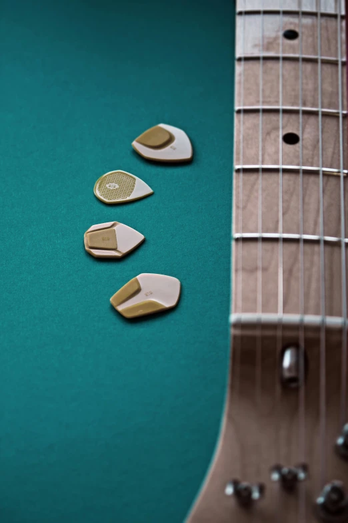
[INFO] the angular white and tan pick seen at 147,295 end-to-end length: 0.028m
